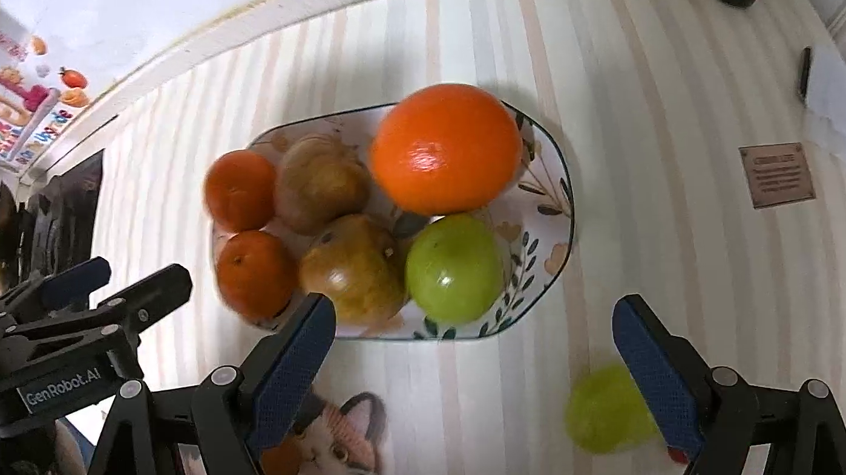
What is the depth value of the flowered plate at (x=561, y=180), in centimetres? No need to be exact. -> Roughly 22 centimetres.
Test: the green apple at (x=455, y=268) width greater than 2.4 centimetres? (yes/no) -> Yes.
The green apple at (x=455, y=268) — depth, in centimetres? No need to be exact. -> Around 18 centimetres.
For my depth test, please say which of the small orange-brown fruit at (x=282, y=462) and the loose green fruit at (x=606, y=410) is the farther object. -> The more distant is the small orange-brown fruit.
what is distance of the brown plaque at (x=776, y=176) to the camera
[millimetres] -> The depth is 219 millimetres.
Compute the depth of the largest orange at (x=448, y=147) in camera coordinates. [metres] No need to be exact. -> I'd say 0.18 metres.
